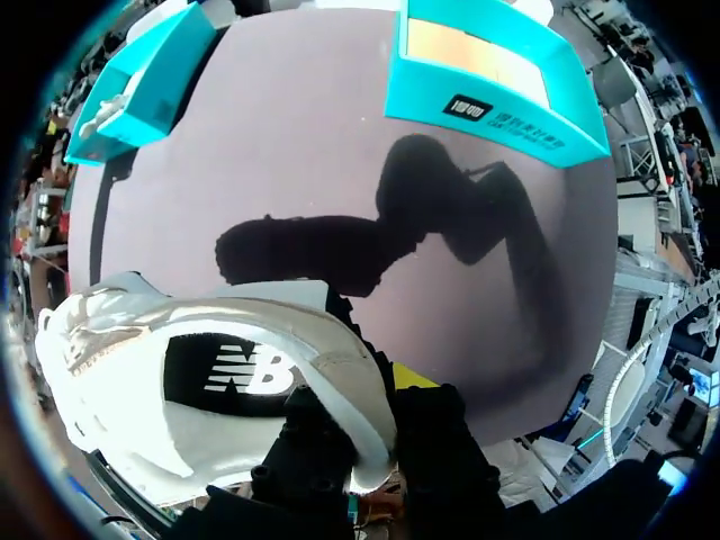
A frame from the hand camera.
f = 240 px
Tell me the distance from the viewpoint to point (447,289). Report lengths in centimetres. -> 34.7
Work out how far point (447,289) is from point (386,160). Report lengths in centimetres. -> 21.1
How far back from the lens is point (362,261) (centimetres)? -> 32.9
Which one is farther, camera-wise: point (563,212) or point (213,182)? -> point (563,212)
Distance from point (362,261) to point (507,199) (centimetres)? -> 26.1
Depth to point (386,160), please. Report lengths in centimetres. -> 31.1
How far apart are point (347,109) and point (563,212) in real space, point to point (centimetres)? -> 43.8
Work out how far point (347,109) is from the camera's viewpoint. Report lengths in centimetres. -> 29.3
